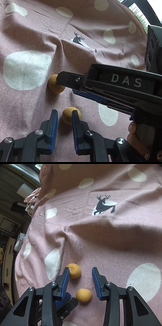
distance from camera to the point at column 60, row 33: 0.228 m.
depth at the point at column 1, row 107: 0.078 m.
lens-to-point at column 18, row 65 distance: 0.108 m.
depth to the point at column 20, row 147: 0.056 m.
the point at column 118, row 12 depth from viewpoint: 0.380 m.
true distance the point at column 88, row 9 to the point at column 60, row 33: 0.236 m.
estimated depth of the point at column 88, row 9: 0.348 m.
3D dist the point at column 118, row 12 to the point at column 1, row 107: 0.534 m.
